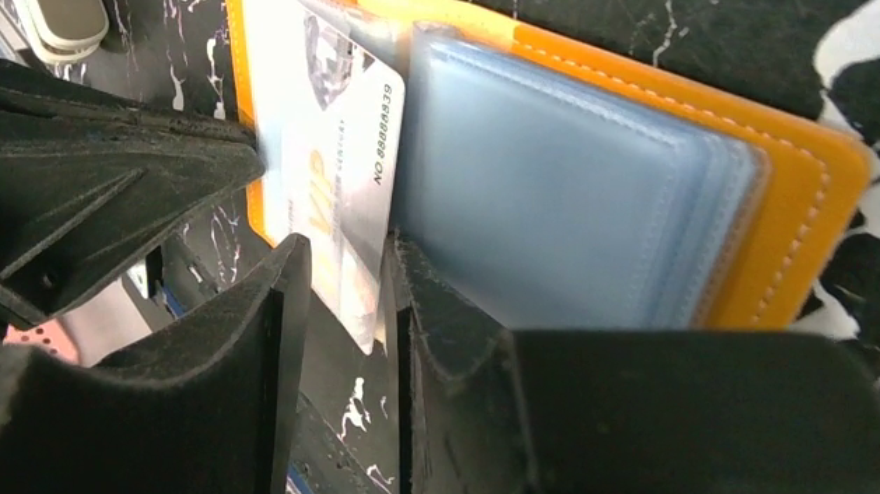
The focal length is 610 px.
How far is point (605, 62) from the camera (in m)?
0.10
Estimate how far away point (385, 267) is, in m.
0.15
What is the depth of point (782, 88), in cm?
8.7
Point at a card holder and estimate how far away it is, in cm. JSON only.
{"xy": [570, 195], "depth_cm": 10.7}
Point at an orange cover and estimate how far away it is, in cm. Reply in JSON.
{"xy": [817, 182], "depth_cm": 8.3}
